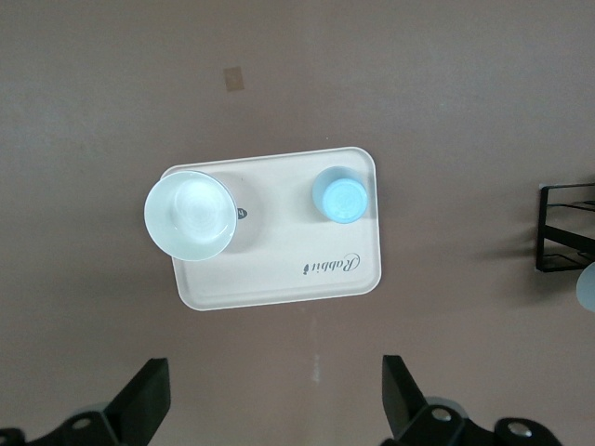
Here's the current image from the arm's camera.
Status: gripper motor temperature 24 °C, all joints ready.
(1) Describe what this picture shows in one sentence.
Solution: A white tray holding a pale bowl-like container and a light blue cup sits on a brownish surface, with a black rack partly visible at the right and dark gripper parts at the bottom.
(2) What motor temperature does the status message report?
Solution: 24 °C
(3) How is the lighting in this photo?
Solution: Soft and fairly dim
(4) How far apart, point to point, are the tray located at (279, 232) and the spot at (530, 305) in cm? Digits only.
Solution: 41.5
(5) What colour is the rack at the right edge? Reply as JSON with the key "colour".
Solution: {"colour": "black"}
(6) How much farther off is the spot at (530, 305) than the spot at (350, 72) in cm? Digits only.
Solution: 8.0
